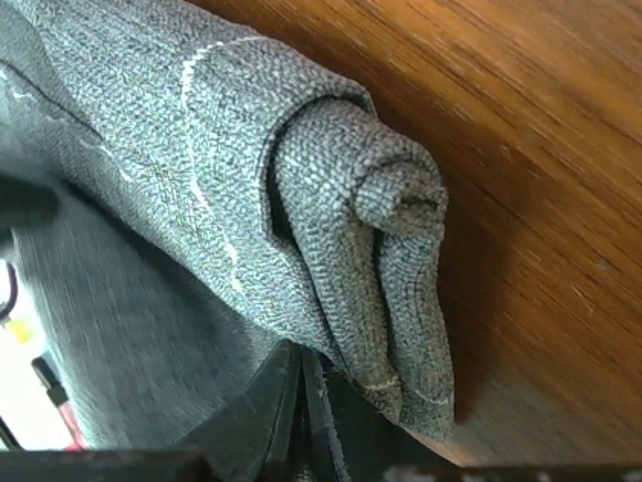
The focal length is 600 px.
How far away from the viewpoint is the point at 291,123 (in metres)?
0.091

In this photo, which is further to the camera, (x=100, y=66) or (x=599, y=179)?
(x=100, y=66)

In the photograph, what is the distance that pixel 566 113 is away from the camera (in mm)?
75

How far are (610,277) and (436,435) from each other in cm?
5.8

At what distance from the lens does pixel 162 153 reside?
0.384 ft

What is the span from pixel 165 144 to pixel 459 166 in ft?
0.180

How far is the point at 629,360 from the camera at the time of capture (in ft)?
0.282

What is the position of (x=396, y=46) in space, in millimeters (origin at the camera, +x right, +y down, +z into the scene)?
(11, -28, 90)

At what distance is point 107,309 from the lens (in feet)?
0.539

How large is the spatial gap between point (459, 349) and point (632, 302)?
0.128 ft

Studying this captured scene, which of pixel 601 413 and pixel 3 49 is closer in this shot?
pixel 601 413

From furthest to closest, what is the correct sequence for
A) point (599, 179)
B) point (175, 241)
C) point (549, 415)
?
point (175, 241) → point (549, 415) → point (599, 179)

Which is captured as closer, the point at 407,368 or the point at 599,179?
the point at 599,179

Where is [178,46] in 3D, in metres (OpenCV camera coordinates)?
(-0.025, -0.033, 0.105)

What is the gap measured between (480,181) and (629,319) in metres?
0.028

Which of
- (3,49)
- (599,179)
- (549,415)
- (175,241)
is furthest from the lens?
(3,49)

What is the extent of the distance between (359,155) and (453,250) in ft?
0.093

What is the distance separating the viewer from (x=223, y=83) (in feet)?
0.318

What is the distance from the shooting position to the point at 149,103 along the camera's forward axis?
112 millimetres

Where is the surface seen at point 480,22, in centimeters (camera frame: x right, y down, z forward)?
(2.0, -2.8, 7.8)

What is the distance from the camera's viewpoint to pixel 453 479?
0.032 meters

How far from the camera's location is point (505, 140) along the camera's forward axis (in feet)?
0.275

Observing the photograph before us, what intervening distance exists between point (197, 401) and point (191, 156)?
7.5cm
